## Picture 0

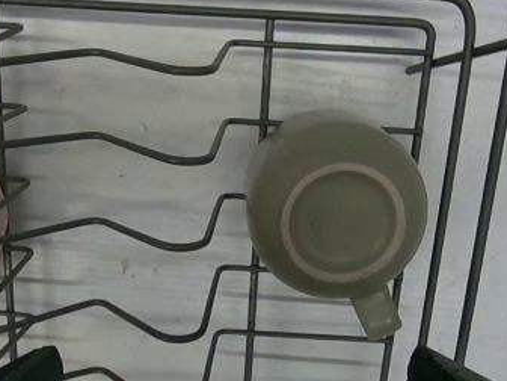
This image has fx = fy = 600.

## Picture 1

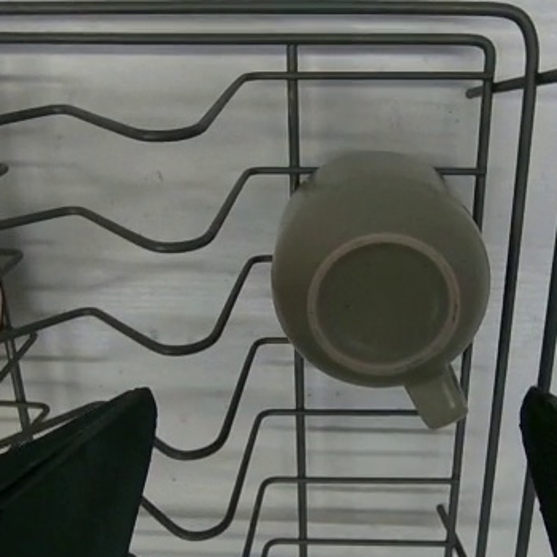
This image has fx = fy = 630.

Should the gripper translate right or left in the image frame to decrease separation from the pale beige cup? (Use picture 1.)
Right.
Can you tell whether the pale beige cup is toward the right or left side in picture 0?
Right.
